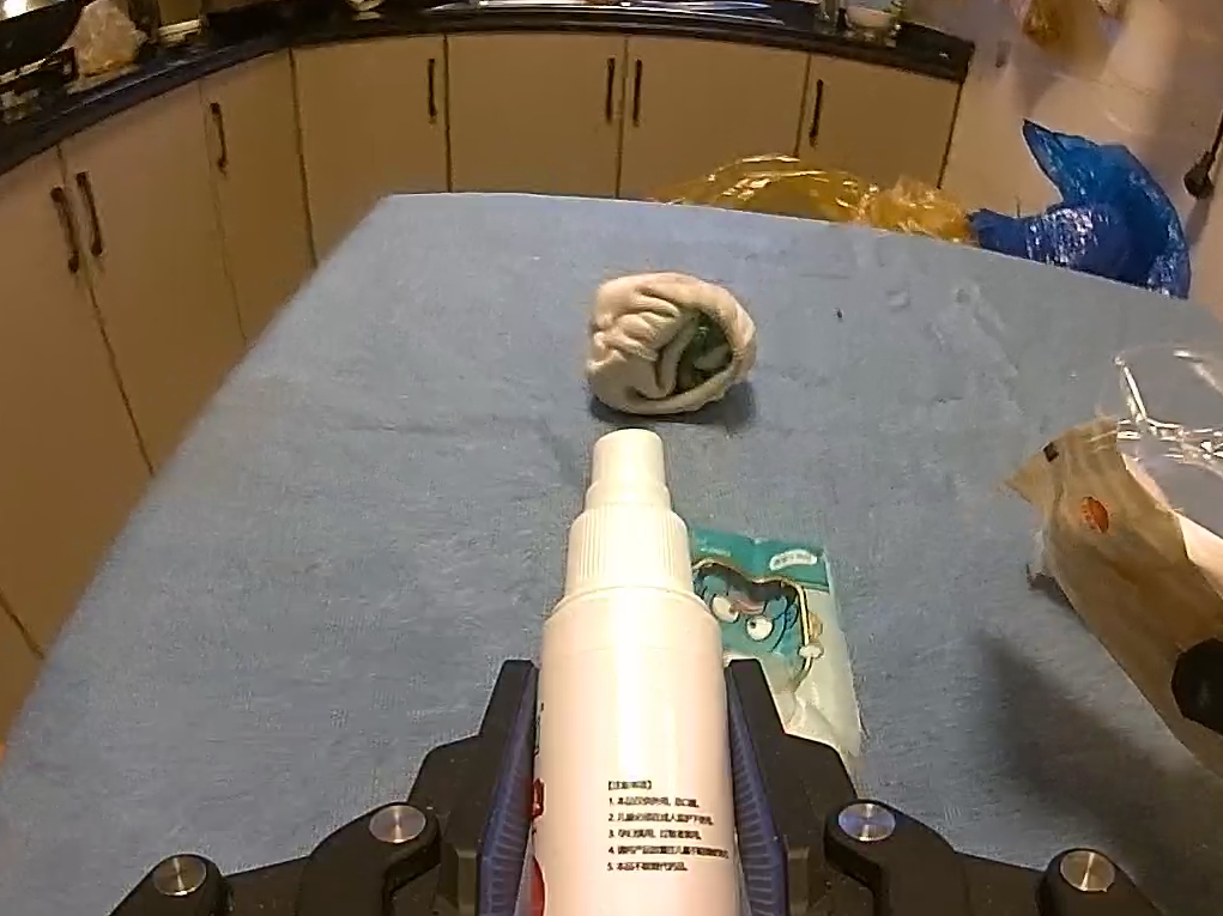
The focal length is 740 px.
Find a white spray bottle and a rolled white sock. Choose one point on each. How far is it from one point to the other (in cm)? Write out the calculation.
White spray bottle: pixel (635, 726), depth ≈ 9.8 cm
Rolled white sock: pixel (668, 343), depth ≈ 27.0 cm
Offset across the image ≈ 8.8 cm
Depth offset = 27.0 - 9.8 = 17.2 cm
Total distance = sqrt(offset across the image^2 + depth offset^2) = sqrt(8.8^2 + 17.2^2) = 19.3 cm
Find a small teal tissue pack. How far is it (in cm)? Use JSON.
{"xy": [776, 618], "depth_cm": 18.9}
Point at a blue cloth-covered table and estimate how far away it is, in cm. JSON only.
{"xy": [351, 534], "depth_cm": 22.4}
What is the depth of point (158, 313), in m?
1.009
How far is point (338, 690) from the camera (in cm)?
18.1
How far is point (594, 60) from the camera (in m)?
1.295
